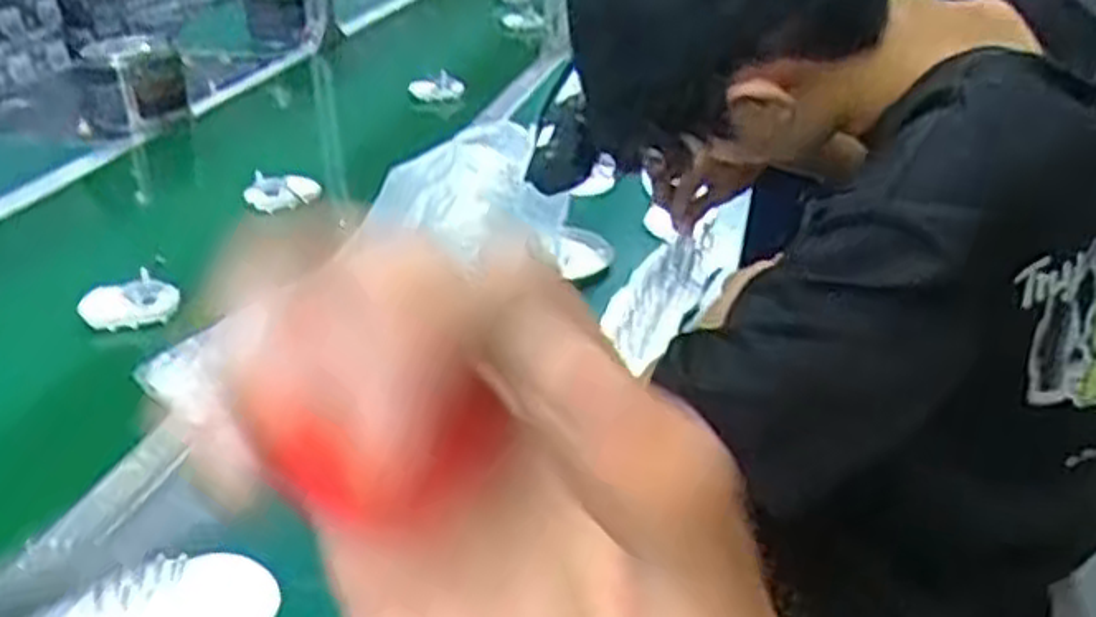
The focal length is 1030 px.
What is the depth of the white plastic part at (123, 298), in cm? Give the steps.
Endpoints: (86, 324), (174, 286)
True span ~ 8.4 cm
Span in pixels = sqrt((174 - 86)**2 + (324 - 286)**2) = 96 px
Distance = focal length * true span / span in pixels = 1030 * 8.4 / 96 = 90.1 cm
